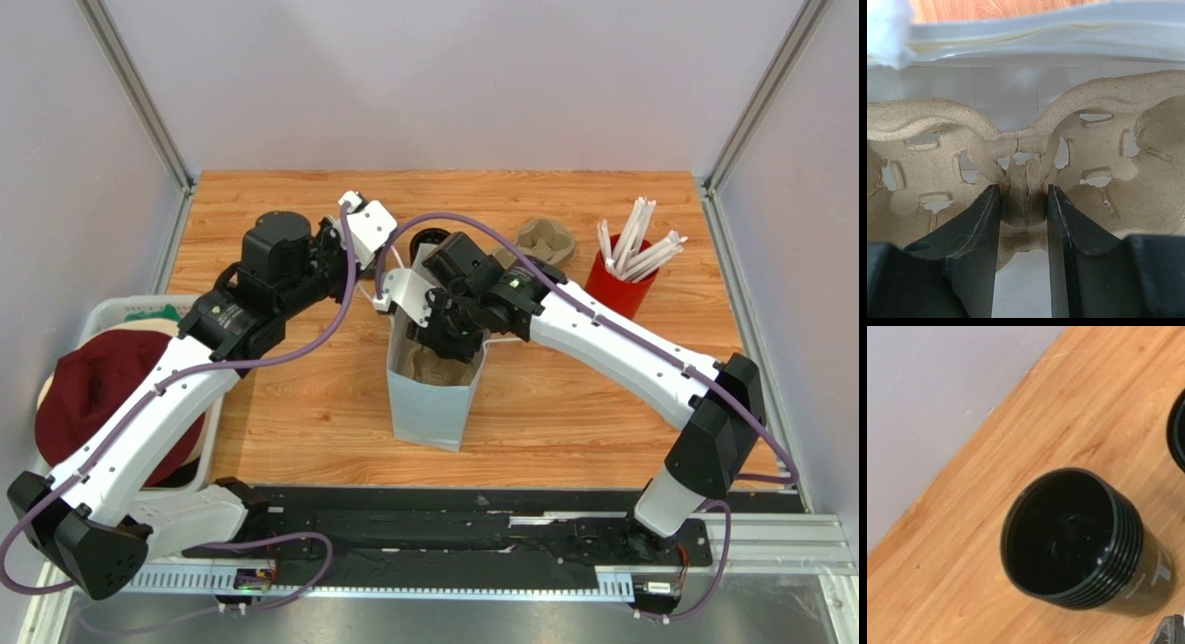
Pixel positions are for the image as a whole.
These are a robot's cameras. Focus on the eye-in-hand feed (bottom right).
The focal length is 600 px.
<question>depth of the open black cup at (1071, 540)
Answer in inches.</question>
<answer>Roughly 17.3 in</answer>
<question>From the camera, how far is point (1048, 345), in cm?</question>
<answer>Roughly 66.1 cm</answer>
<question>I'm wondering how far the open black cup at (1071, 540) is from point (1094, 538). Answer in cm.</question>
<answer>Roughly 1.8 cm</answer>
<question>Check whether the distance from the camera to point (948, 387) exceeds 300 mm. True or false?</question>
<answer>True</answer>
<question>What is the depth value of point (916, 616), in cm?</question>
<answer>Roughly 62.6 cm</answer>
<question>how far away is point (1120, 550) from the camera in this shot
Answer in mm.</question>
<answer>Roughly 379 mm</answer>
